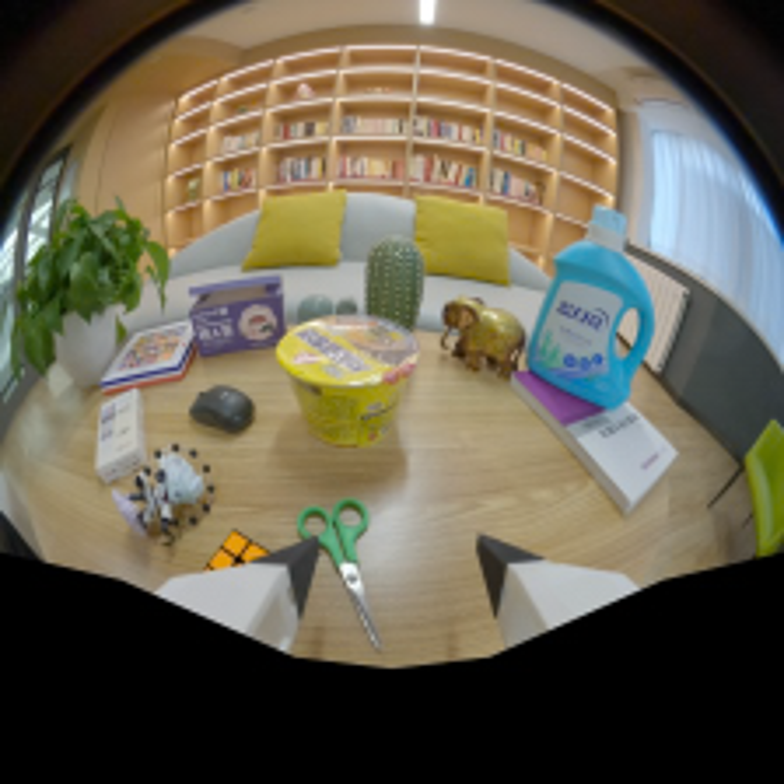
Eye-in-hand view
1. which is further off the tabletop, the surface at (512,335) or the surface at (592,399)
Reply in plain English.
The surface at (512,335) is higher.
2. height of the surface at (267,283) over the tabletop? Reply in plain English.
It's 109 mm up.
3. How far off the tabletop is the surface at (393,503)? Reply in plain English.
Its height is 0 mm.
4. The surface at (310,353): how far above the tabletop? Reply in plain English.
It's 98 mm up.
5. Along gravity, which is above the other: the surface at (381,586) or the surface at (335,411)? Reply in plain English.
The surface at (335,411) is higher.
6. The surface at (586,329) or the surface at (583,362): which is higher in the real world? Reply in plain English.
The surface at (586,329) is higher.
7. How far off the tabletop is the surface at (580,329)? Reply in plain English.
Its height is 119 mm.
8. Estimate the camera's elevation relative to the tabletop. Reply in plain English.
It's 242 mm up.
